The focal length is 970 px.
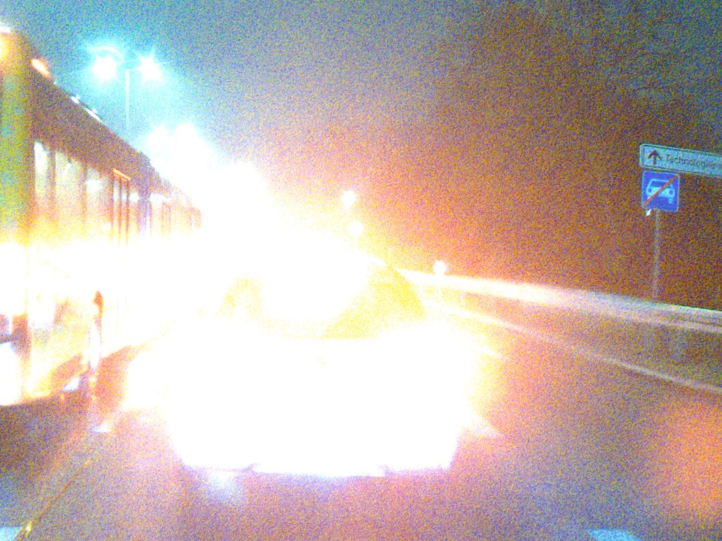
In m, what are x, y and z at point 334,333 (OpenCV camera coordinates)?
(-0.15, 0.34, 5.43)

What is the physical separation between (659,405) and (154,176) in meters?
8.24

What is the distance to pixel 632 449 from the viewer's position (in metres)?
8.08

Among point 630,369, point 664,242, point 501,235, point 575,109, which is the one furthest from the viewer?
point 664,242

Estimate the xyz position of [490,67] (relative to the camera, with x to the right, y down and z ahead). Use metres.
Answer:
(3.83, -5.78, 29.05)

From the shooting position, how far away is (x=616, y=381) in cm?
1222

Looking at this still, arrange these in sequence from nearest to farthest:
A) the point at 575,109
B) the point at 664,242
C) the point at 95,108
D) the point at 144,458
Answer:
1. the point at 144,458
2. the point at 95,108
3. the point at 575,109
4. the point at 664,242

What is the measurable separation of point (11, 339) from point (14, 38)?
2067mm

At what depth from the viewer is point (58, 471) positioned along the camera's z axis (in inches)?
261

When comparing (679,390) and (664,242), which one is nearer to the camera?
(679,390)

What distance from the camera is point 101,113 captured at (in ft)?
36.9

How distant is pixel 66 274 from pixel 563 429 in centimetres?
454

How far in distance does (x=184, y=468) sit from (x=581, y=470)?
3134 mm

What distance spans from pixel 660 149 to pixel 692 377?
15.9ft

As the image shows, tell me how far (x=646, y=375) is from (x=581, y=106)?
52.4 feet

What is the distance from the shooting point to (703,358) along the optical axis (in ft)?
47.6

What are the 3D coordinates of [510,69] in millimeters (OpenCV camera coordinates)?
(4355, -5629, 28687)

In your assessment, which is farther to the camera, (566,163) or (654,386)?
(566,163)

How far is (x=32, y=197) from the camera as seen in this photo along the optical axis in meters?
6.93

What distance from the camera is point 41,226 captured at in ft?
22.9

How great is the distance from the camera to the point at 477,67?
99.4 feet

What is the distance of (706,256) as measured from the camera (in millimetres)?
42698
